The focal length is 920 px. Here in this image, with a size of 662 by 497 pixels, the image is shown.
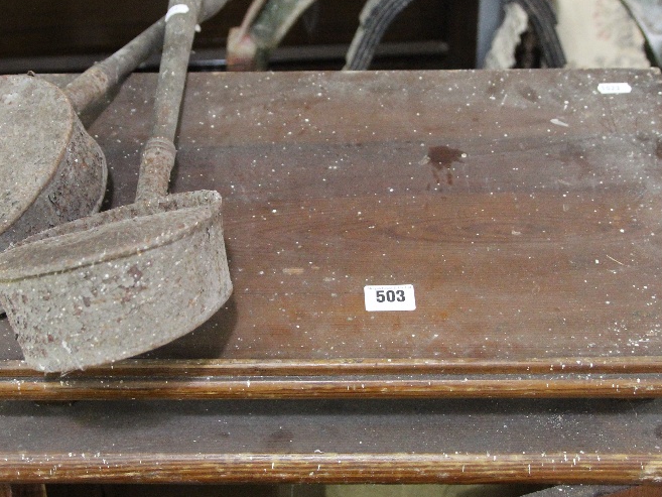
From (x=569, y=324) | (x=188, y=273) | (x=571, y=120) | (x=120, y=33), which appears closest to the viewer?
(x=188, y=273)

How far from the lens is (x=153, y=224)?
2.69 feet

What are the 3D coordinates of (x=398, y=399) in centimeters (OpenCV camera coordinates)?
(8, 17, 105)

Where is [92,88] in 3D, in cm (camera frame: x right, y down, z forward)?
(-29, -19, 110)

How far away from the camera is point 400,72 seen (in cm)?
126

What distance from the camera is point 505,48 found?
2100 millimetres

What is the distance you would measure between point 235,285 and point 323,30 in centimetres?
108

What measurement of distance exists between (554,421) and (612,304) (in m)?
0.14

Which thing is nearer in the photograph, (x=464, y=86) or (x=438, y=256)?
(x=438, y=256)

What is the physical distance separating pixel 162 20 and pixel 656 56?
72 centimetres

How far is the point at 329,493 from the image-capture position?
4.84 ft

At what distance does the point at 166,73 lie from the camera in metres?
1.16

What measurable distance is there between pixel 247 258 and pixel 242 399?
0.16m

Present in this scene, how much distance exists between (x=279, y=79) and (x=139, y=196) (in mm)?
351

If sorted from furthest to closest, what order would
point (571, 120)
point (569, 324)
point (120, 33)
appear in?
1. point (120, 33)
2. point (571, 120)
3. point (569, 324)

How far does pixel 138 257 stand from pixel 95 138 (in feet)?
1.39

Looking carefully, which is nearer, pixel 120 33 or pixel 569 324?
pixel 569 324

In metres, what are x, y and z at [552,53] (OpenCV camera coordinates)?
(0.36, -0.32, 1.51)

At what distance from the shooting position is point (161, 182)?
3.23 feet

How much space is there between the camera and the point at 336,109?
119 centimetres

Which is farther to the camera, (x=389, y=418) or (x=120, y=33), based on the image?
(x=120, y=33)

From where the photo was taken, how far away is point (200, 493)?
1.49 m

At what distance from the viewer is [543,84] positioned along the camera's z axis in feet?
4.05
